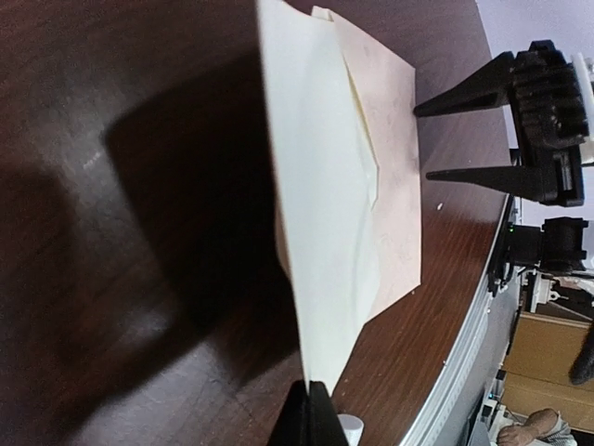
How far does the camera sit from the spot at (445, 46)? (Unit: mm) Just the number. 247
How far does the camera sit from the spot at (419, 352)? (Unit: mm) Just the number. 250
How far does the camera sit from the spot at (215, 391)? (Unit: mm) Just the number. 111
How far does the camera sit from the spot at (310, 231)? (Unit: mm) Just the number. 110
How far does the camera sit from the spot at (62, 50)? (Unit: mm) Just the number. 62
How far does the camera sit from the spot at (238, 118)? (Unit: mm) Just the number. 109
Give the depth of the spot at (96, 229) relative to the camera. (Unit: mm) Just the number. 78
How long would a straight line from the spot at (238, 118) to the spot at (445, 46) be? (Unit: mm) Just the number. 254
